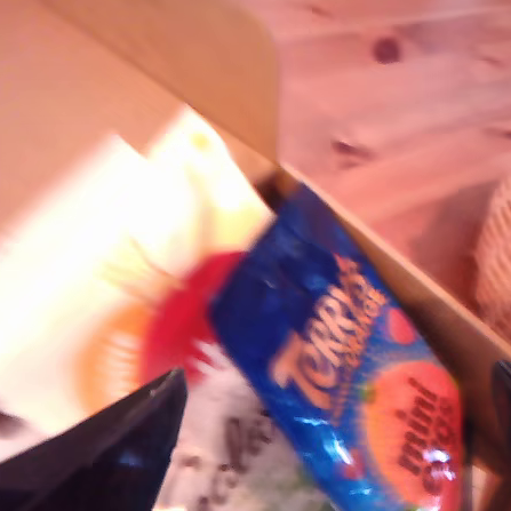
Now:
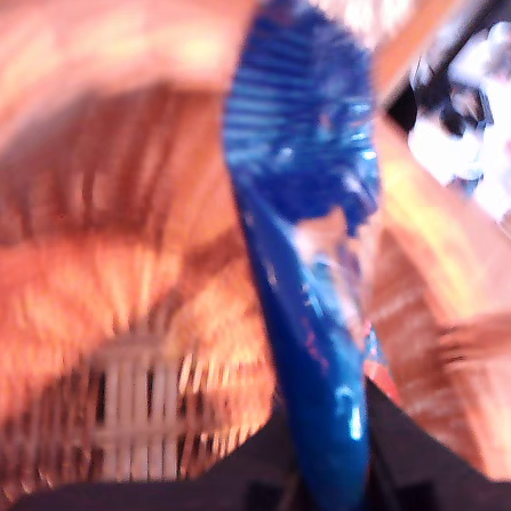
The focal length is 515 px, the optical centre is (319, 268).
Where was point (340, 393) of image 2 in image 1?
moved
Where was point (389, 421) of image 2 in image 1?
on the gripper
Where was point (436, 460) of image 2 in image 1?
on the gripper
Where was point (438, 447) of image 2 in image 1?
on the gripper
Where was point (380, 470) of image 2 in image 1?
on the gripper
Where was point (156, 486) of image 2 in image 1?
on the gripper
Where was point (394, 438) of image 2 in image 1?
on the gripper
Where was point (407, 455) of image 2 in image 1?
on the gripper
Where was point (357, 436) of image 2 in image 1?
moved
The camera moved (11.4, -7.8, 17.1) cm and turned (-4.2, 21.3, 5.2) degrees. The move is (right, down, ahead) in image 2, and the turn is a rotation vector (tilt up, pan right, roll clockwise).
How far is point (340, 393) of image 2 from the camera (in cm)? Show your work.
Same point in image 1: it moved, so can't triangulate
Depth by eye ≈ 8.2 cm
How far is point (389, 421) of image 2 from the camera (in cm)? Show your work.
Same point in image 1: it moves with the camera, so can't triangulate
Depth by eye ≈ 9.8 cm
